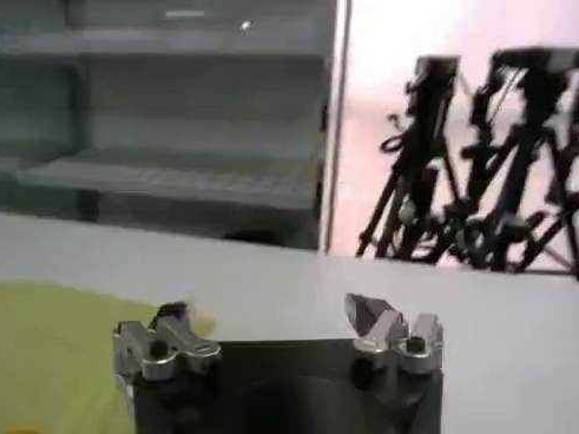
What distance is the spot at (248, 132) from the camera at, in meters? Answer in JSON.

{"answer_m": 1.329}

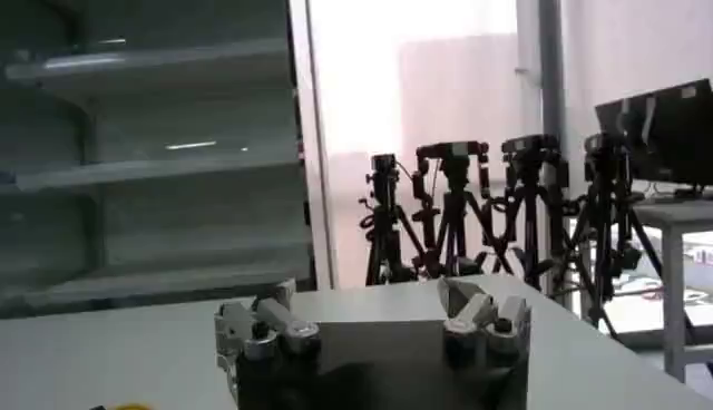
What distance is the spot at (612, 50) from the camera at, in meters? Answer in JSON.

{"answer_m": 1.697}

